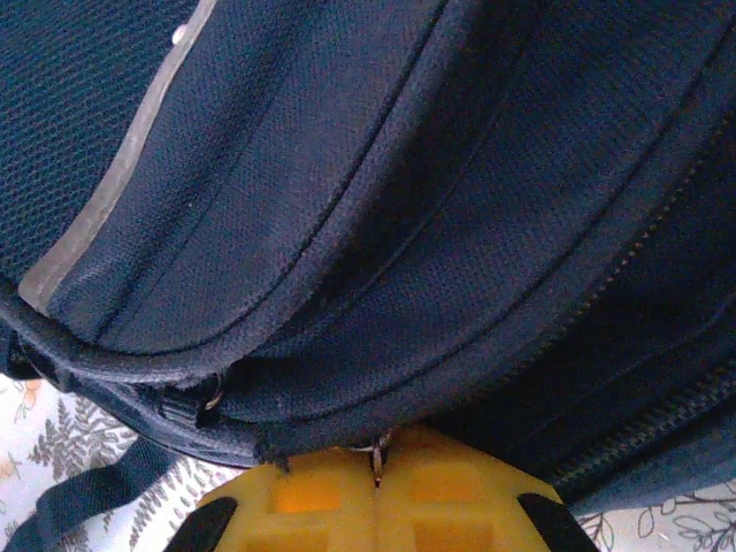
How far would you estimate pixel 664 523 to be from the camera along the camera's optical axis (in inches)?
4.37

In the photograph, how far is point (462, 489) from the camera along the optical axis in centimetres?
6.7

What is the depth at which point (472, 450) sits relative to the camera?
7.7 cm

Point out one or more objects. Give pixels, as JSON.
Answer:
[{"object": "small metal ring", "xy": [376, 449]}]

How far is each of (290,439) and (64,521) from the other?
178mm

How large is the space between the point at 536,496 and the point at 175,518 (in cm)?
16.1

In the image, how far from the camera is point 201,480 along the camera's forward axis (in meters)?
0.171

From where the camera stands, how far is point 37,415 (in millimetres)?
220

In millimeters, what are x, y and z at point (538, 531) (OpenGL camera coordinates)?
(21, -32, -55)

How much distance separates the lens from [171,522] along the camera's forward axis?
17.2 centimetres

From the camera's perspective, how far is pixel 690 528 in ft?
0.357

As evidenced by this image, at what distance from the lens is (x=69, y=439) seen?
0.677ft

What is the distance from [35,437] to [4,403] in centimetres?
3.5

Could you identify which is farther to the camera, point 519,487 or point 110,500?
point 110,500

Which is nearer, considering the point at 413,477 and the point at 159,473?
the point at 413,477

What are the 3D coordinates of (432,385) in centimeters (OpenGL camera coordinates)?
(1.0, -1.7, -7.1)

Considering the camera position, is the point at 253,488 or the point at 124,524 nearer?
the point at 253,488

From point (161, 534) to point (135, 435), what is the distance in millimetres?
41
